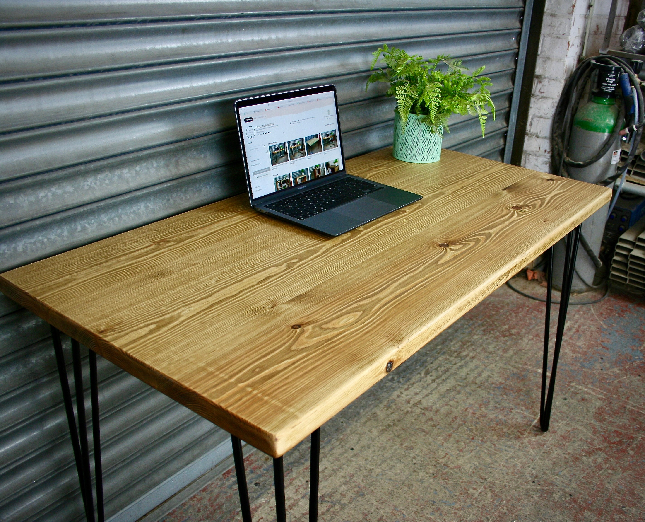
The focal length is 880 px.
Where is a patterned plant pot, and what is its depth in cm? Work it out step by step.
Location: (416, 141)
Edges: (394, 124), (439, 158)
Size in the image = √((439 - 394)² + (158 - 124)²) = 56 px
Real size ≈ 13.9 cm
Depth = focal length · real size / size in the image = 880 · 13.9 / 56 = 218.4 cm
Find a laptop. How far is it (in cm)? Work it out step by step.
Location: (306, 164)
Edges: (242, 99), (366, 222)
Size in the image = √((366 - 242)² + (222 - 99)²) = 175 px
Real size ≈ 38.0 cm
Depth = focal length · real size / size in the image = 880 · 38.0 / 175 = 191.1 cm
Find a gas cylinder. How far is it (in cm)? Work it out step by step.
Location: (597, 171)
Edges: (576, 291), (605, 65)
Size in the image = √((605 - 576)² + (291 - 65)²) = 228 px
Real size ≈ 73.5 cm
Depth = focal length · real size / size in the image = 880 · 73.5 / 228 = 283.7 cm
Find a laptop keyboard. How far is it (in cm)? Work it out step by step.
Location: (323, 198)
Edges: (266, 207), (381, 186)
Size in the image = √((381 - 266)² + (207 - 186)²) = 117 px
Real size ≈ 25.4 cm
Depth = focal length · real size / size in the image = 880 · 25.4 / 117 = 191.0 cm
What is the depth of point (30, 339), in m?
1.75
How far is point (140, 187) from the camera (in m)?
1.83
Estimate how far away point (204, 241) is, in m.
1.75
